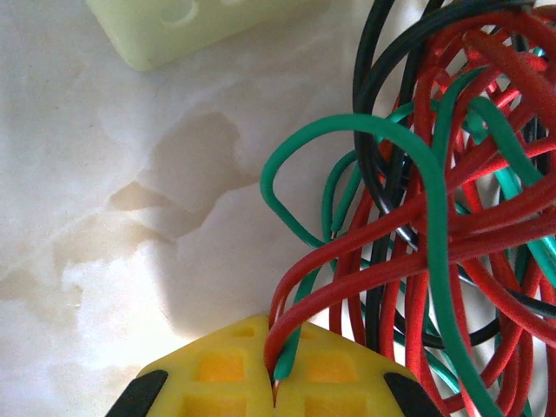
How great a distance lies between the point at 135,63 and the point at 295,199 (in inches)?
2.22

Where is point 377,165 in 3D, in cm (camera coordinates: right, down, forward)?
(2.5, -1.1, 8.2)

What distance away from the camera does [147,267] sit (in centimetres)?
9.2

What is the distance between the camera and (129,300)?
0.296 ft

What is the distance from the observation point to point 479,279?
0.075 m

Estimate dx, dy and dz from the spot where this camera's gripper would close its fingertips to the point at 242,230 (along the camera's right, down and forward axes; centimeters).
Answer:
(-0.9, -2.9, 0.3)

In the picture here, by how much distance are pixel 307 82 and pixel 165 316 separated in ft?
0.256

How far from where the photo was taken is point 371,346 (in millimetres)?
86

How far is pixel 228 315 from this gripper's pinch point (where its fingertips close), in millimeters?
14

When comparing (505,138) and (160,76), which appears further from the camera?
(160,76)

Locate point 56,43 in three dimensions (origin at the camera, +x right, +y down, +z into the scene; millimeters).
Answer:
(-59, -45, 91)

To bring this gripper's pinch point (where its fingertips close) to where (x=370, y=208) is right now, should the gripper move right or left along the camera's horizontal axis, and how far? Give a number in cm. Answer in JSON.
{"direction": "right", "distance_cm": 2.5}

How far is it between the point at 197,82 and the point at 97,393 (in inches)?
3.45

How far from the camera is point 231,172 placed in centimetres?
9.7

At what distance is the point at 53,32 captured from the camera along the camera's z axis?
92 mm

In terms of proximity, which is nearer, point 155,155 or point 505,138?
point 505,138

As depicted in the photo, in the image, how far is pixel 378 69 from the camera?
0.079 m

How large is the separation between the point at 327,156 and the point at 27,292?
89 mm

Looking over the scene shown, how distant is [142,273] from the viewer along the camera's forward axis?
0.091 metres

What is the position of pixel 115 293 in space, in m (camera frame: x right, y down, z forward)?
(-0.041, 0.022, 0.090)

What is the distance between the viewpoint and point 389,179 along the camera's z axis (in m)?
0.083

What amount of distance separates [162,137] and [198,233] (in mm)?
28

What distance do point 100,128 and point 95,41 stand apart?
2.4 cm

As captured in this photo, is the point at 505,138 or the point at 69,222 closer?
the point at 505,138
